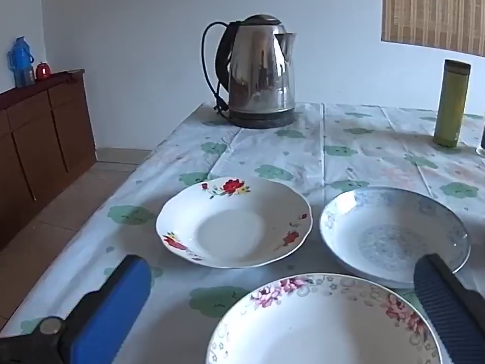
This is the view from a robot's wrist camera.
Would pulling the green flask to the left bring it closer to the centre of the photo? yes
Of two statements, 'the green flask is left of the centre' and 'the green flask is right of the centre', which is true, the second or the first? the second
